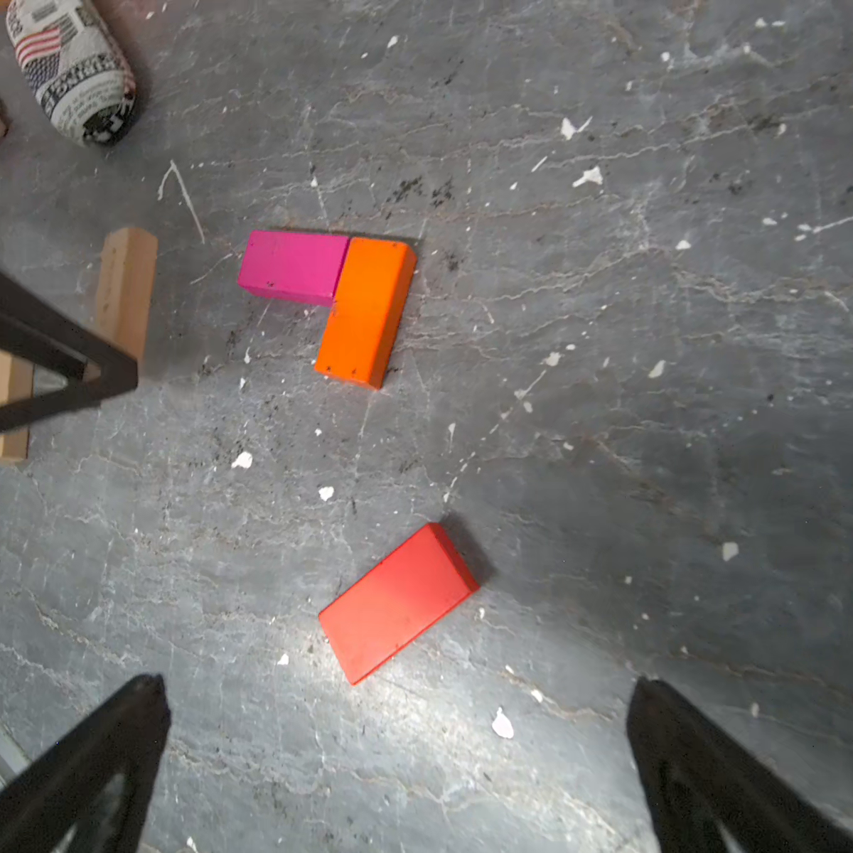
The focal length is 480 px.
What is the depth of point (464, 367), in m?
0.203
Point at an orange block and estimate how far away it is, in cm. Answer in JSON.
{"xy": [380, 261], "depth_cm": 21.1}
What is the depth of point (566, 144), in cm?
20.2
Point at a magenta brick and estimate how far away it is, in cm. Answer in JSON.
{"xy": [290, 268], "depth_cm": 23.0}
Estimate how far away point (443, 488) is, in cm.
19.9
